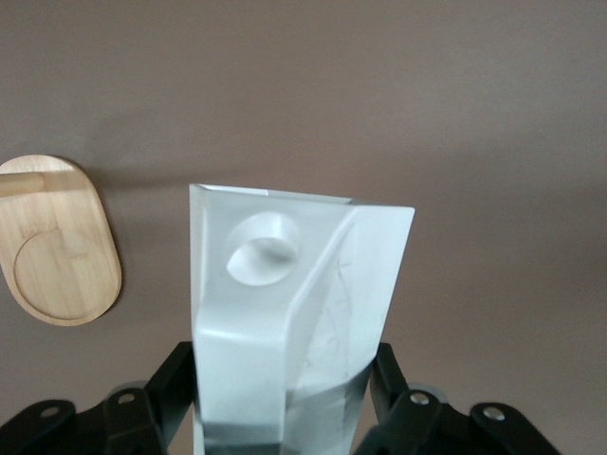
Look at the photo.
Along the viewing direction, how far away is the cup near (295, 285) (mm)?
107 millimetres

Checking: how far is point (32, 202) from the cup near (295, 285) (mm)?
470 millimetres

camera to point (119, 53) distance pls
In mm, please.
425 millimetres

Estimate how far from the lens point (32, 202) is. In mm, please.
441 millimetres

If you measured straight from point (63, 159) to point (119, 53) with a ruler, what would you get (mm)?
142 millimetres

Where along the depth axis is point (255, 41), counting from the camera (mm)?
434 millimetres

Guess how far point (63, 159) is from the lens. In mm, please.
437 millimetres

